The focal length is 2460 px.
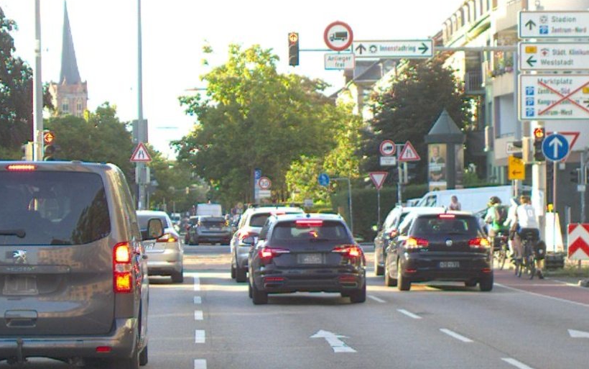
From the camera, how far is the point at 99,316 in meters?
19.1

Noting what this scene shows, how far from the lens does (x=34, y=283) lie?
1913cm

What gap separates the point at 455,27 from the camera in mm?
59110

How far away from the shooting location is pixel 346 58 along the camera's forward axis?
58.8 m

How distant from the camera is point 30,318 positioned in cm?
1911

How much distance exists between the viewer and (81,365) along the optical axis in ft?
65.1

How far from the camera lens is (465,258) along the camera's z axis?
4471cm
